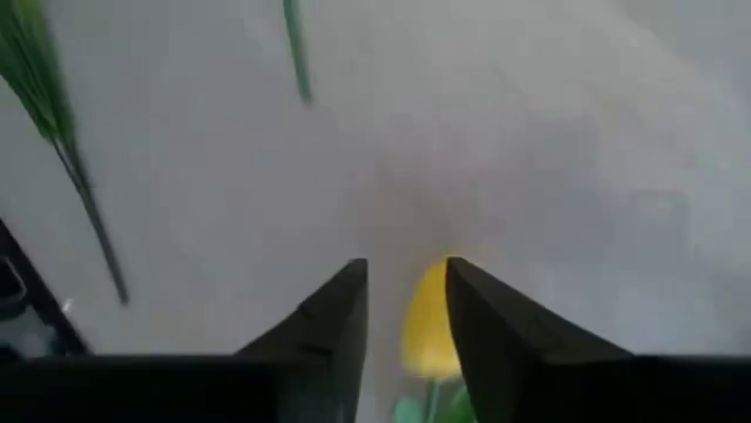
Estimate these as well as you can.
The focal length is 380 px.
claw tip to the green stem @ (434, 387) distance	11.8 cm
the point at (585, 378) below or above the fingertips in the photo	below
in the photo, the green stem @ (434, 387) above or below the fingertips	below
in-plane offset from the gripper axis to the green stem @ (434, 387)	right by 2.1 cm and down by 10.1 cm
